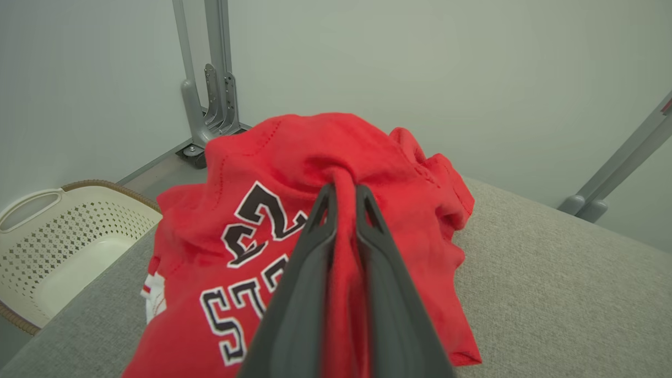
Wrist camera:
(1) depth of the basket located at <40, 248>
Use centimeters. Just the number.
Solution: 46.4
(2) Point <88, 26> is how far from the camera, in centimeters? Just the number.
Solution: 42.0
(3) Which is farther from the spot the photo was taken from, point <543, 67> or point <183, 166>?
Solution: point <183, 166>
(4) Distance of point <222, 161> from camera < 6.1 cm?
Solution: No.
(5) Is point <149, 129> in excess of 150 cm from the lens?
Solution: No.
(6) Is point <441, 105> out past 100 cm from the camera?
Solution: No.
